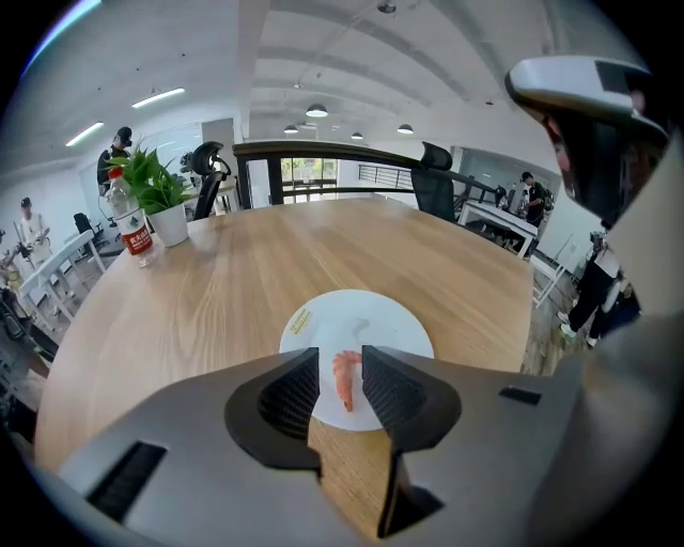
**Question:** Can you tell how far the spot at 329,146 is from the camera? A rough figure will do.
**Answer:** 679 millimeters

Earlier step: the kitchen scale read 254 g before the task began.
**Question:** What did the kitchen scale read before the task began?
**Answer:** 254 g

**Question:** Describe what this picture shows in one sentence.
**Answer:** A wide fisheye view looks past a gripper at a wooden table holding a white plate with a pinkish-orange shrimp-like item on it, a bottle and a potted plant, in a bright room with people in the background.

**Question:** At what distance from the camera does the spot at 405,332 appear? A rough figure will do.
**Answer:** 163 millimeters

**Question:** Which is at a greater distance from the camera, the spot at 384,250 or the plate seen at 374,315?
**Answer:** The spot at 384,250

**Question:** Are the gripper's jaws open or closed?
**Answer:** The gripper is open.

